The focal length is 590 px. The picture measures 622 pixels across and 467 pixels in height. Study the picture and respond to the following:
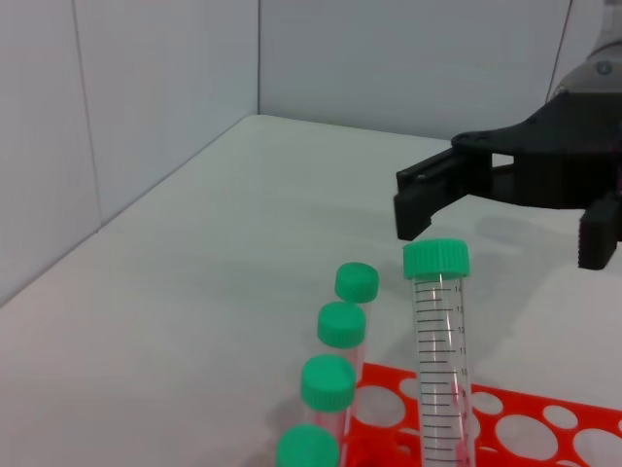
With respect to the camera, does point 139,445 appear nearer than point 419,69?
Yes

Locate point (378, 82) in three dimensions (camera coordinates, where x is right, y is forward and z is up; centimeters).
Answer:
(9.6, 76.8, 19.9)

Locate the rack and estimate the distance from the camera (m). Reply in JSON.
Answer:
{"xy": [530, 428], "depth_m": 0.293}

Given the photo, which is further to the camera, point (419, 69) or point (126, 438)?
point (419, 69)

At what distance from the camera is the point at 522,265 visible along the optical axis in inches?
20.68

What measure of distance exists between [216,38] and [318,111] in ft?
0.642

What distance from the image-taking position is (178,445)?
335 millimetres

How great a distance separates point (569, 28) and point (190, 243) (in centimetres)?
49.9

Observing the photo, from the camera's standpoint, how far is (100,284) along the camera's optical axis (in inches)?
18.00

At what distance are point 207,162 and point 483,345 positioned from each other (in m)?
0.374

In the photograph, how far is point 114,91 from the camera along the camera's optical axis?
50.0 centimetres

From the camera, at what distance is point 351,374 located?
0.222 meters

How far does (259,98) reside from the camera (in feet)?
2.700

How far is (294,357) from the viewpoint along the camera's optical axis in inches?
15.82

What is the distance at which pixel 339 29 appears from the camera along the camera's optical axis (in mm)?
748

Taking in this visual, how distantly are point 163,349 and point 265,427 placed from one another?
0.312ft

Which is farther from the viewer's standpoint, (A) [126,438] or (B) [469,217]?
(B) [469,217]

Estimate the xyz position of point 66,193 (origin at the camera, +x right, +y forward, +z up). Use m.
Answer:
(-0.188, 0.471, 0.034)

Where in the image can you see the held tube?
(437, 341)
